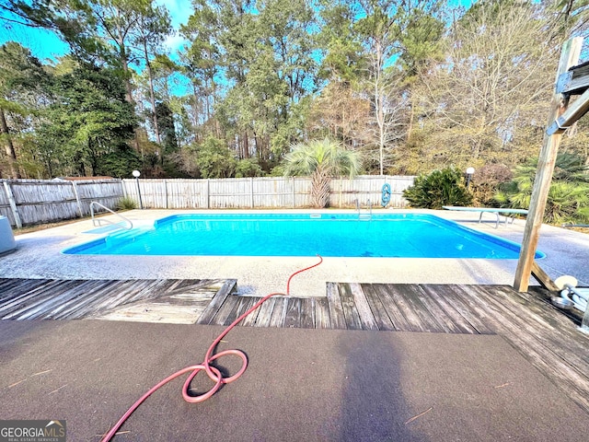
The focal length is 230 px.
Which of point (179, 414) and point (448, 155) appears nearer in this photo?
point (179, 414)

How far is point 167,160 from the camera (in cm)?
1552

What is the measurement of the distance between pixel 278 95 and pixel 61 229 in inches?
489

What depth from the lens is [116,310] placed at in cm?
207

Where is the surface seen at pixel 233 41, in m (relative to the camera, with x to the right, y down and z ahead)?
(-4.13, -12.07, 15.40)

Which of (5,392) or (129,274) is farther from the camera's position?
(129,274)

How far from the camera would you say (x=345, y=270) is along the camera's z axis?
11.3 ft

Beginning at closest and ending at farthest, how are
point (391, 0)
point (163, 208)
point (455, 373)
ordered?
point (455, 373) → point (163, 208) → point (391, 0)

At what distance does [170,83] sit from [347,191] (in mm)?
17060

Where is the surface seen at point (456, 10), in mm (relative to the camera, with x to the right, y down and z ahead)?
(8491, -10993, 11938)

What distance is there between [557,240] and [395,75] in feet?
39.7

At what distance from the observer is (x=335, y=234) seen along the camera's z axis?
679cm

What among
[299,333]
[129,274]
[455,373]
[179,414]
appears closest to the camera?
[179,414]

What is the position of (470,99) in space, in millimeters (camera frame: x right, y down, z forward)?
(7657, -5258, 9922)

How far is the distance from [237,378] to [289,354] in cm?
36

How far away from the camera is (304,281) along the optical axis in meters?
3.07

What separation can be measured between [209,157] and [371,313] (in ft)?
44.2

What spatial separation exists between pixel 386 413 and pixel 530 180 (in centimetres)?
888

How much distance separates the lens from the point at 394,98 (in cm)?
1266

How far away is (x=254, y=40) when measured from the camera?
564 inches

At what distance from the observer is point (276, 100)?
46.0 feet

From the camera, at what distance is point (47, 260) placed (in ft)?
12.9

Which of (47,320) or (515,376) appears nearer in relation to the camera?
(515,376)
